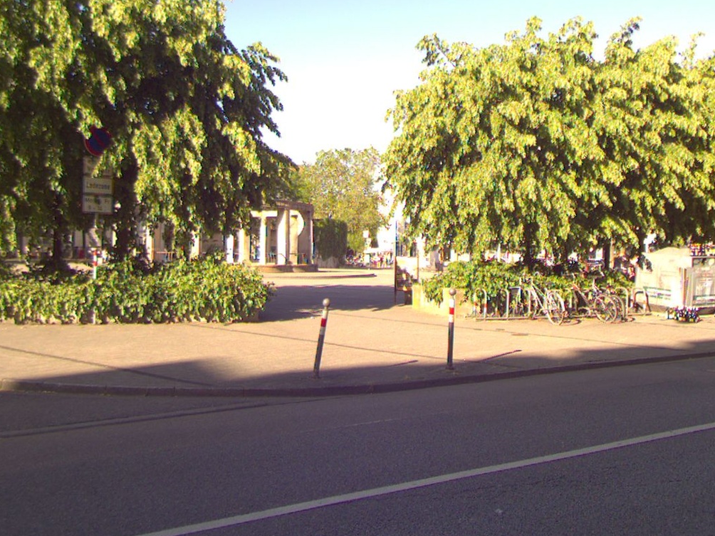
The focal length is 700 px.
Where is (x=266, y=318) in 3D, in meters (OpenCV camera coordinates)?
(-1.84, 0.98, 14.20)

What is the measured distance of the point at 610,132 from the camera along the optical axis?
16.2 metres

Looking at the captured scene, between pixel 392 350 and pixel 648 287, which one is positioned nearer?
pixel 392 350

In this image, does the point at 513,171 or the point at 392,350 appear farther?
the point at 513,171

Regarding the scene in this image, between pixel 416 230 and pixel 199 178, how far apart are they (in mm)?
6254

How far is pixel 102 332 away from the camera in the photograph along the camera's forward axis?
1180 centimetres

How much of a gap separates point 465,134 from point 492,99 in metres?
1.00

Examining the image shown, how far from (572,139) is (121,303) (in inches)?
398

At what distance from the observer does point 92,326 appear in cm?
1250

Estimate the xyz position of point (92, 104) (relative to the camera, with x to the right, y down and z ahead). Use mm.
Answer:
(-4861, -2892, 12765)

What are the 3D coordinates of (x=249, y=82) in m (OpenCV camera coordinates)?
(-2.33, -3.85, 15.04)

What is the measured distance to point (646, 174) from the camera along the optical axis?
1766 centimetres

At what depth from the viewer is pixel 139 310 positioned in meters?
13.9

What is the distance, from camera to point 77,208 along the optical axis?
48.6 feet

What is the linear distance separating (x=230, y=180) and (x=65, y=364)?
6.19 m

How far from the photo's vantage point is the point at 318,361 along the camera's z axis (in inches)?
373

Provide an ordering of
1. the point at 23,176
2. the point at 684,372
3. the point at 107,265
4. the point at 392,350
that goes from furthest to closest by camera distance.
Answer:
the point at 107,265
the point at 23,176
the point at 392,350
the point at 684,372

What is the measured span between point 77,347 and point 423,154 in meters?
9.89

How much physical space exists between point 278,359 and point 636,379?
4.61 metres

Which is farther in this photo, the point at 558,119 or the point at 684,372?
the point at 558,119

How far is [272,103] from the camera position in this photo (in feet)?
48.0

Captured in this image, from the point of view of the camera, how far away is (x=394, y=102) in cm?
1747

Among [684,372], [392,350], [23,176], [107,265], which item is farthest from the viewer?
[107,265]
